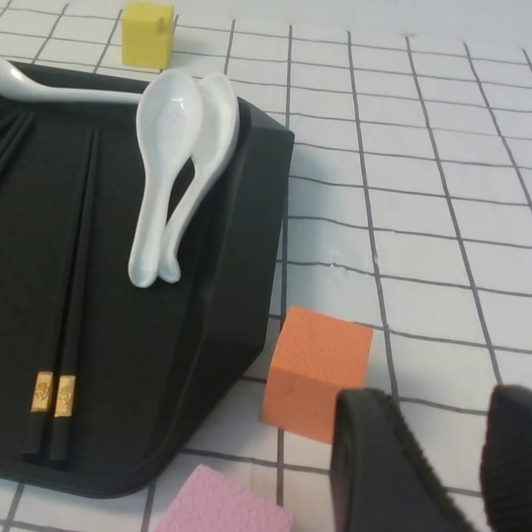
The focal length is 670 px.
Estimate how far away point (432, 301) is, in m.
0.35
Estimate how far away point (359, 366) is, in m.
0.26
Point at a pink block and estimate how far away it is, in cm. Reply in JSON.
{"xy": [223, 506], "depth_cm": 22.2}
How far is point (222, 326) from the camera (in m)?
0.29
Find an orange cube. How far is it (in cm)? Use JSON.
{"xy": [315, 373], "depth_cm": 25.9}
